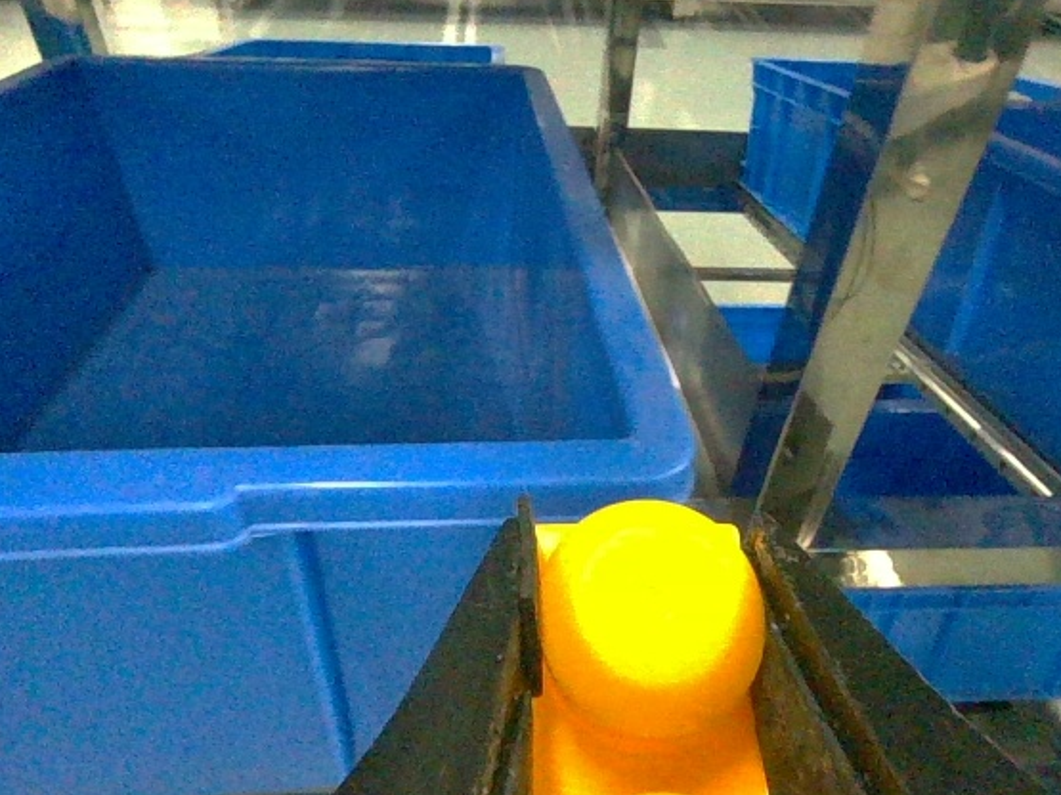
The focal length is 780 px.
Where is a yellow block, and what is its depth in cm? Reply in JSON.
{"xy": [652, 612], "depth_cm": 8.4}
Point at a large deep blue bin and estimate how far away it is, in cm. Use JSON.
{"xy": [278, 320], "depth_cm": 59.4}
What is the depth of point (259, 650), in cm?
22.4
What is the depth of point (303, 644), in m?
0.226
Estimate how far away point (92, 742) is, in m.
0.246
